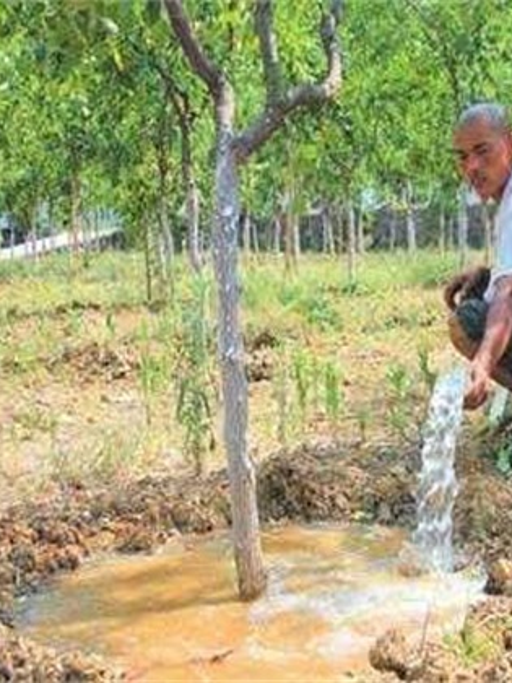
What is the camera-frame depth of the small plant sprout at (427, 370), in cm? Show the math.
Edge pixels: (421, 345), (432, 390)
Physical size parallel to the image plane ~ 22.1 cm
Size in pixels = sqrt((432 - 421)**2 + (390 - 345)**2) = 46 px
Focal length ~ 1190 px
Depth = focal length * physical size / size in pixels = 1190 * 22.1 / 46 = 571.7 cm
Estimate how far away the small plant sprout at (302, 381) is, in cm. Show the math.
Edge pixels: (301, 350), (304, 421)
Physical size parallel to the image plane ~ 34.7 cm
Size in pixels = sqrt((304 - 301)**2 + (421 - 350)**2) = 71 px
Depth = focal length * physical size / size in pixels = 1190 * 34.7 / 71 = 581.6 cm
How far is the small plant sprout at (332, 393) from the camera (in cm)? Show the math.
Edge pixels: (331, 362), (335, 423)
Physical size parallel to the image plane ~ 29.6 cm
Size in pixels = sqrt((335 - 331)**2 + (423 - 362)**2) = 61 px
Depth = focal length * physical size / size in pixels = 1190 * 29.6 / 61 = 577.4 cm
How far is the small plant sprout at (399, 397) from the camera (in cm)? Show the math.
Edge pixels: (399, 363), (400, 438)
Physical size parallel to the image plane ~ 36.5 cm
Size in pixels = sqrt((400 - 399)**2 + (438 - 363)**2) = 75 px
Depth = focal length * physical size / size in pixels = 1190 * 36.5 / 75 = 579.1 cm
